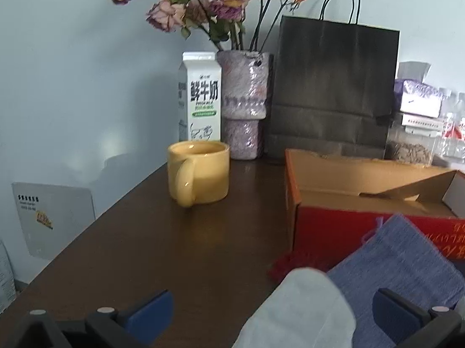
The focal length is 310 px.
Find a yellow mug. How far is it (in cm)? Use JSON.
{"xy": [198, 174], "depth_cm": 43.0}
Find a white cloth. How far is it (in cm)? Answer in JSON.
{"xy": [297, 328], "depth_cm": 21.2}
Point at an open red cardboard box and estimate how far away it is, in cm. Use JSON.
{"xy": [338, 233], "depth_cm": 31.0}
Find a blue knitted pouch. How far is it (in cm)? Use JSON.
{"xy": [397, 270], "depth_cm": 21.7}
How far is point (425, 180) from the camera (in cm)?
52.2
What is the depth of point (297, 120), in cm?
64.0
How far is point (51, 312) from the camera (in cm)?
22.5
